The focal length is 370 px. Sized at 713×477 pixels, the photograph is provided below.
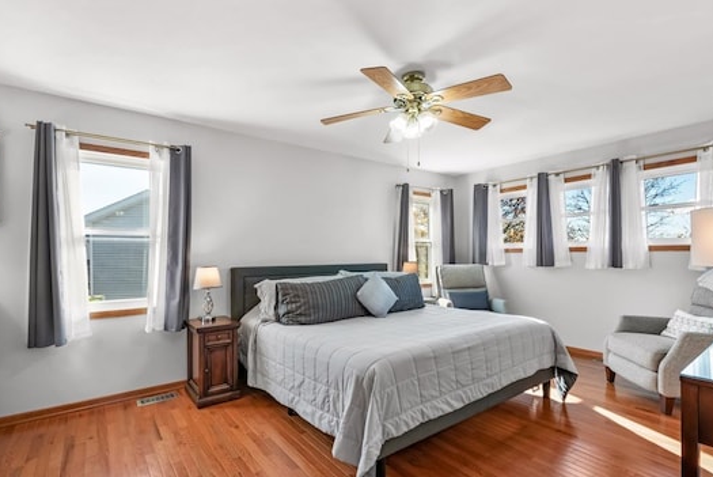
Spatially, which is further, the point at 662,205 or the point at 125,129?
the point at 662,205

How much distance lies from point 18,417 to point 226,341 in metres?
1.56

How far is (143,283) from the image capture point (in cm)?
337

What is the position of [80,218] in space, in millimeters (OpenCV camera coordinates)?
(-2257, -163, 2974)

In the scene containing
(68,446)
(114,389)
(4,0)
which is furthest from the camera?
(114,389)

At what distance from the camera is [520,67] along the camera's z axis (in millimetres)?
2538

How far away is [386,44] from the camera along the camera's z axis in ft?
7.26

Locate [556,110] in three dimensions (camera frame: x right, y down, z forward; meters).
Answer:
(1.79, -1.14, 3.34)

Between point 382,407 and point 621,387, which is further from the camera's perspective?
point 621,387

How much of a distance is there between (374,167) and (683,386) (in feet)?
13.4

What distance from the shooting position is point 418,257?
18.8 ft

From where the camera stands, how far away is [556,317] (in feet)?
15.7

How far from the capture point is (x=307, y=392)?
248cm

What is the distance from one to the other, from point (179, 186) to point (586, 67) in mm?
3374

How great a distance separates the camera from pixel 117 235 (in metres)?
3.27

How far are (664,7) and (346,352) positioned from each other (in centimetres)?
254

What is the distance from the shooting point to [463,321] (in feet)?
10.1

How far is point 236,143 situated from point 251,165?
26 centimetres

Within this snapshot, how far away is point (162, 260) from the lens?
3.31m

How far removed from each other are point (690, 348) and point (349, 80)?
128 inches

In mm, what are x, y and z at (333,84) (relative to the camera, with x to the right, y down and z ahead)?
(-177, -1146, 2768)

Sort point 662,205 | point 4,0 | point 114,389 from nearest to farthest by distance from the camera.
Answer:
1. point 4,0
2. point 114,389
3. point 662,205

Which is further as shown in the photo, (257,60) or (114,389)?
(114,389)
